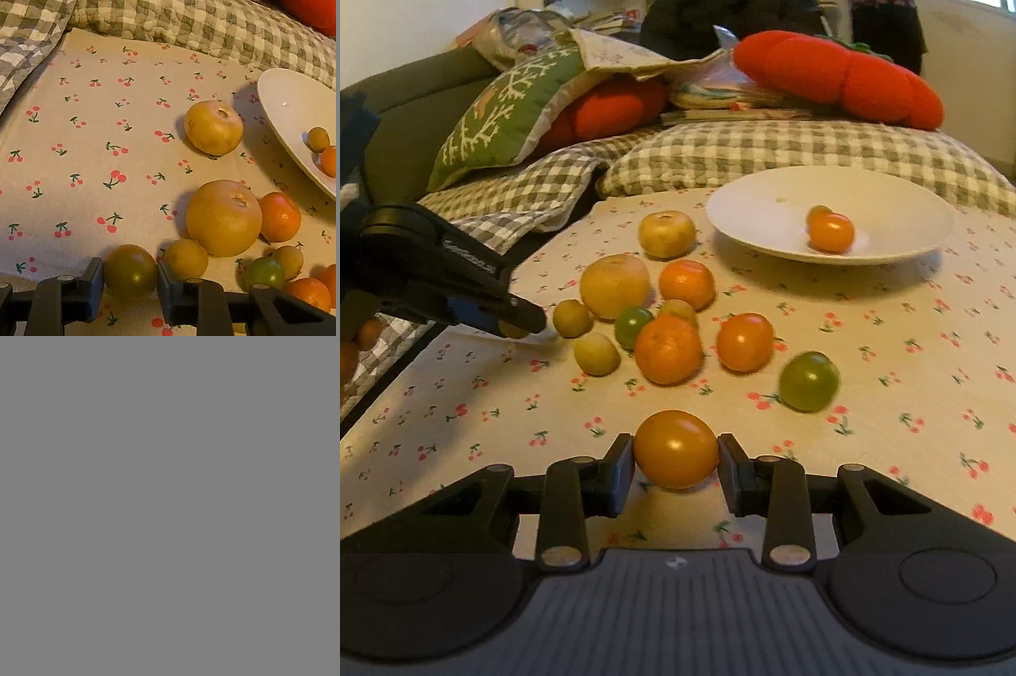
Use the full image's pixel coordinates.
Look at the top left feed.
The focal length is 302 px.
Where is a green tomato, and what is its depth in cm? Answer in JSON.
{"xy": [131, 273], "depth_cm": 14.8}
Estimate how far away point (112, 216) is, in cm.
20.2
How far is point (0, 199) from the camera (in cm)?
18.9
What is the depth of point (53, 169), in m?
0.212
